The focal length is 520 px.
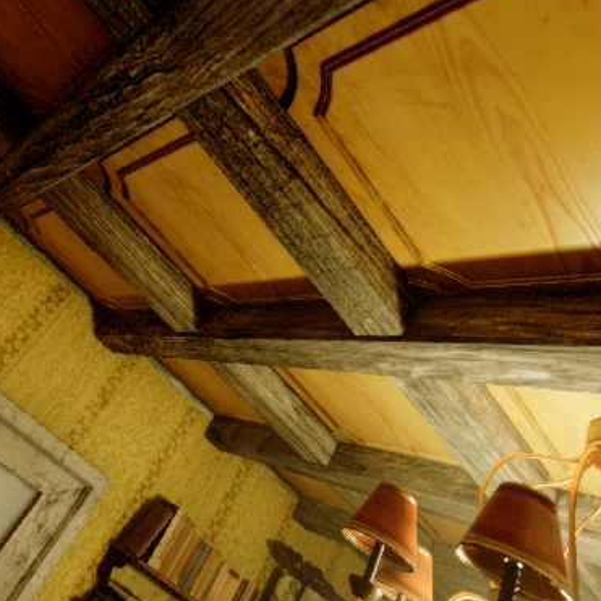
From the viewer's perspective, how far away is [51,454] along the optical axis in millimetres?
2290

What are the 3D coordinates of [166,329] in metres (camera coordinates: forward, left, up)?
(2.01, 0.53, -0.10)

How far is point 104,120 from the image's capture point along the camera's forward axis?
1.08 meters

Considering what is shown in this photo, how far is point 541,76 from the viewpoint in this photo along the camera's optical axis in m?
0.74

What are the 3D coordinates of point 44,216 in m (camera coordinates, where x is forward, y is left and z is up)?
(1.99, 1.04, 0.35)

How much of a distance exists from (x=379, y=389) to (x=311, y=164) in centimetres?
94

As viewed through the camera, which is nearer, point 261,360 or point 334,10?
point 334,10

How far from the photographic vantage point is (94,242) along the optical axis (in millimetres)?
1658

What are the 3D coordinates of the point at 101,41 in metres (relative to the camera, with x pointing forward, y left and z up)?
(1.06, 0.45, 0.59)

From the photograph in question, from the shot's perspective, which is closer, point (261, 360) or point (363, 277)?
point (363, 277)

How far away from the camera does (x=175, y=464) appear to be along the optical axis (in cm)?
278

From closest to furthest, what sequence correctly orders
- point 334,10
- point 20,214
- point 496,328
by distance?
point 334,10 → point 496,328 → point 20,214

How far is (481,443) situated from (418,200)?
2.44 ft

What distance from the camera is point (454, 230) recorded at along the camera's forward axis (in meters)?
1.06

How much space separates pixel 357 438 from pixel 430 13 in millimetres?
1754

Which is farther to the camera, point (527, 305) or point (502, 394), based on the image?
point (502, 394)

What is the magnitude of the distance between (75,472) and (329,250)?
1.85 metres

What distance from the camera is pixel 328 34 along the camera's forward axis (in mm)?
825

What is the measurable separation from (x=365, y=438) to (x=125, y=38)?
67.9 inches

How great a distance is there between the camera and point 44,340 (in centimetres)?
231

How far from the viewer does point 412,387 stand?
142 cm

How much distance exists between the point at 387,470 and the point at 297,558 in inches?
51.8

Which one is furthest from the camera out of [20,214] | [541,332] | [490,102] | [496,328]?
[20,214]
